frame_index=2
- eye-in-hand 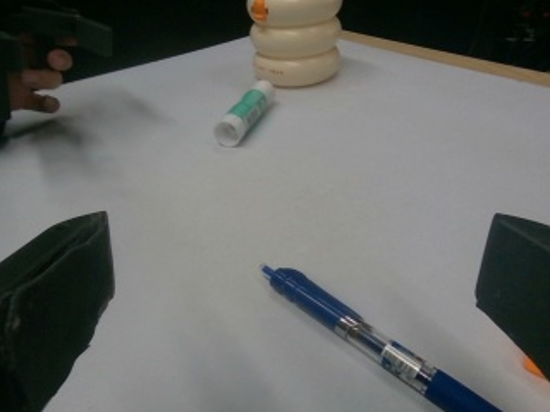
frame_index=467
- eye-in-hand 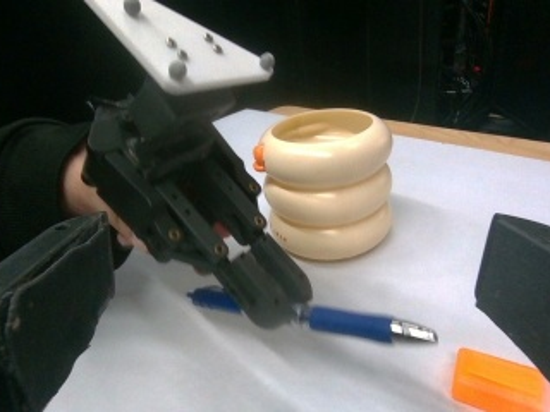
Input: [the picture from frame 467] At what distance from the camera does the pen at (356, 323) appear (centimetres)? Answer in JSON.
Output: {"value_cm": 16.1}
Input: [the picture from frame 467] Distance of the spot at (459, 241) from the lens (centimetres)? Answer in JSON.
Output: {"value_cm": 30.3}
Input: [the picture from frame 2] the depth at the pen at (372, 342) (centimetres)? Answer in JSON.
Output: {"value_cm": 16.5}
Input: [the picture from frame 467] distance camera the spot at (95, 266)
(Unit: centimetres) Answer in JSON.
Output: {"value_cm": 7.8}
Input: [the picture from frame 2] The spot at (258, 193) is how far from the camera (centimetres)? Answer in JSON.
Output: {"value_cm": 27.2}
